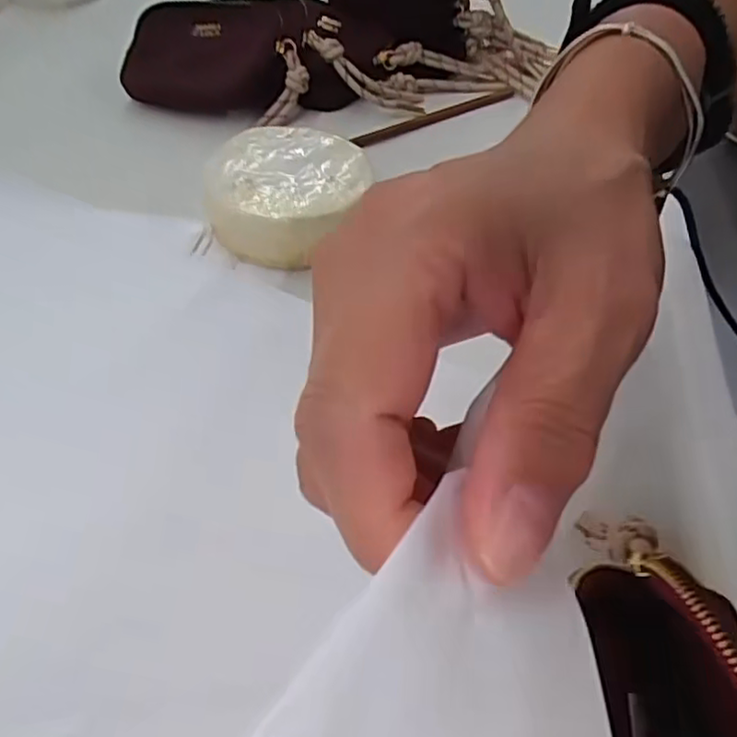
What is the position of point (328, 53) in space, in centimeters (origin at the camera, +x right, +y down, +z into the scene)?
(-2.9, -22.4, 45.6)

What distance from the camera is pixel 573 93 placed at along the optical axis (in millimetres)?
204

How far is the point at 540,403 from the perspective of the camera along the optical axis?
0.379 ft

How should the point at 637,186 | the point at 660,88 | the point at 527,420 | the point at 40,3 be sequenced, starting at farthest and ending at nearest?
the point at 40,3
the point at 660,88
the point at 637,186
the point at 527,420

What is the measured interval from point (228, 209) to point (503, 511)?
10.88 inches

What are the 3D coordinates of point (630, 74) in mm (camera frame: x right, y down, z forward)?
(80, -90, 195)

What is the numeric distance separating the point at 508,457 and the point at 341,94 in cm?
42.1

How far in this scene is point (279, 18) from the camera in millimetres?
455

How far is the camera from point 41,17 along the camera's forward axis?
1.933 ft

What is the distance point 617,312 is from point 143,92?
44.1 cm

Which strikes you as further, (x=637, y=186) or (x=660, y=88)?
(x=660, y=88)

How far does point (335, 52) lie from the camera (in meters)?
0.453

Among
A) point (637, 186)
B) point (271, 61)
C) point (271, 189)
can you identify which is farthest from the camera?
point (271, 61)

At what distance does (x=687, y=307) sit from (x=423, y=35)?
28.3 centimetres

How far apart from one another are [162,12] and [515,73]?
0.274 meters

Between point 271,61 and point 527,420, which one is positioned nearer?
point 527,420

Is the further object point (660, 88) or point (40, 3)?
point (40, 3)

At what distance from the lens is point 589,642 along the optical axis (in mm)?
106

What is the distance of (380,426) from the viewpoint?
104mm

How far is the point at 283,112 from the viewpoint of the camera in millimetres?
455

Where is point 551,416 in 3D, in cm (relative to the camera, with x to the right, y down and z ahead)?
(3.3, 0.9, 11.4)

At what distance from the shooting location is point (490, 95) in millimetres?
504
